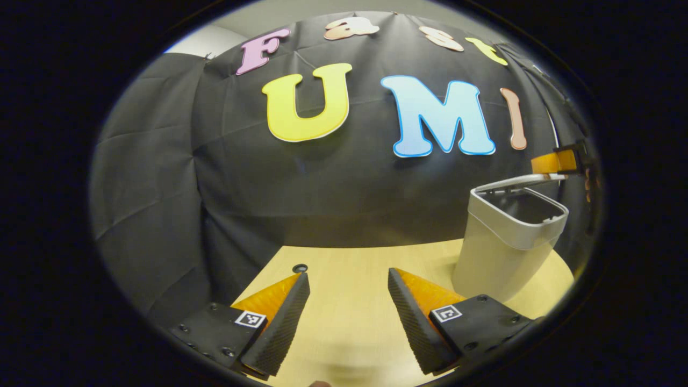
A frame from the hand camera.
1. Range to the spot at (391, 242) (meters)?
0.591 metres
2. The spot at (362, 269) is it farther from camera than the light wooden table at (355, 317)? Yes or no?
yes
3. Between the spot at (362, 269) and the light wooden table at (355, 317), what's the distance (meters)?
0.206 metres
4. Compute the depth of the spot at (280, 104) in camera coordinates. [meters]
0.501 metres
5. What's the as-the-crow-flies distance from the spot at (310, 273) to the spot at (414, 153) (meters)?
0.555 metres
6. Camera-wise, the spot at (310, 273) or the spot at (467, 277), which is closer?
the spot at (467, 277)
